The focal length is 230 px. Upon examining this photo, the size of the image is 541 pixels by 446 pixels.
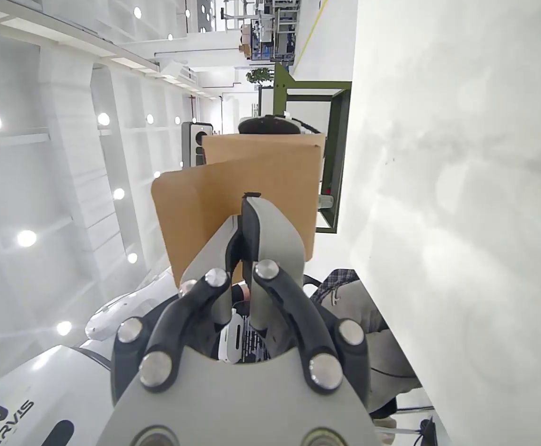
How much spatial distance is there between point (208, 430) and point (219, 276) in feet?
0.147

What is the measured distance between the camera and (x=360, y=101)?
18.67 inches

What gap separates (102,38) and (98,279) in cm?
428.1

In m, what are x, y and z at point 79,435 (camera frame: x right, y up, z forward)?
(-0.233, -0.265, 0.238)

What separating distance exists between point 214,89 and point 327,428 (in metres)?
7.610

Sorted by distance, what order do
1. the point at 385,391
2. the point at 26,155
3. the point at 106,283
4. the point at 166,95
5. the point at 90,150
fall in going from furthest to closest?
the point at 166,95 > the point at 106,283 > the point at 90,150 > the point at 26,155 > the point at 385,391

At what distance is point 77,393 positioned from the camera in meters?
0.268

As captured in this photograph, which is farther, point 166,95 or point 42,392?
point 166,95

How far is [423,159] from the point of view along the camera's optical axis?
289mm

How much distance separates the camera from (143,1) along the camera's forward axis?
162.09 inches

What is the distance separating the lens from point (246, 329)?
2.513ft

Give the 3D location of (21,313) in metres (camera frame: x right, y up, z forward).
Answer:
(-3.653, -1.345, 2.812)

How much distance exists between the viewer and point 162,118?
211.03 inches

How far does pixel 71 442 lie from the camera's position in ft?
0.749

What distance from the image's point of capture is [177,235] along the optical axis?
0.412ft

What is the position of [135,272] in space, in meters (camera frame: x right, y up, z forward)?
(-3.133, -1.171, 4.917)

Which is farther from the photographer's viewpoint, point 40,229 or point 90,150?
point 90,150

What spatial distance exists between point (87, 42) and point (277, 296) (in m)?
4.902

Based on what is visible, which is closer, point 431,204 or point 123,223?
point 431,204

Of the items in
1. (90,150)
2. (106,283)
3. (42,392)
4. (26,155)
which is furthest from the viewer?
(106,283)

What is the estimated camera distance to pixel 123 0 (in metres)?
3.648

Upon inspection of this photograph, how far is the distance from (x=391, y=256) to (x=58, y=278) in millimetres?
4858

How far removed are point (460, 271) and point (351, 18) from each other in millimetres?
2942
